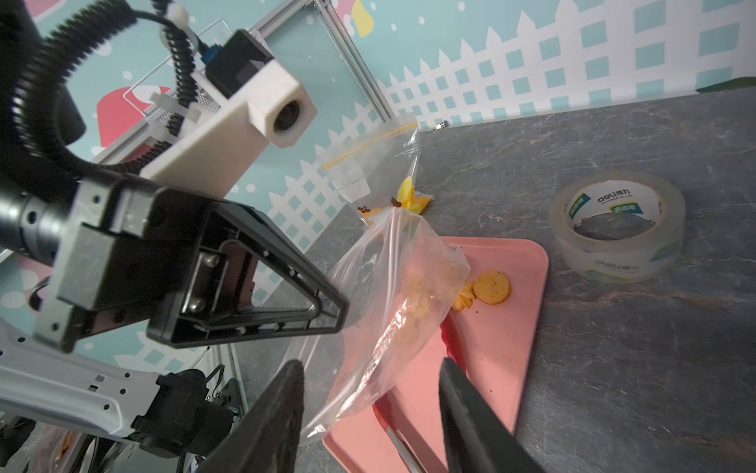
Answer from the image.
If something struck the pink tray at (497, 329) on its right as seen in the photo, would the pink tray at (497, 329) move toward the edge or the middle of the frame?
the middle
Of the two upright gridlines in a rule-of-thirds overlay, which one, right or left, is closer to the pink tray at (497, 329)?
right
